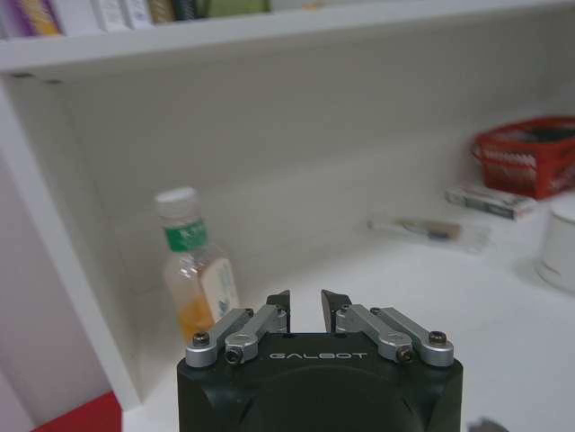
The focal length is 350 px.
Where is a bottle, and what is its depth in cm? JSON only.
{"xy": [193, 262], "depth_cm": 35.6}
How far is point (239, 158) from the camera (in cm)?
57.1
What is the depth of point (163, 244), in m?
0.562
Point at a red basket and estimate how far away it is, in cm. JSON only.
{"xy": [528, 155], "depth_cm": 64.4}
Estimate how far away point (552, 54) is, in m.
0.781
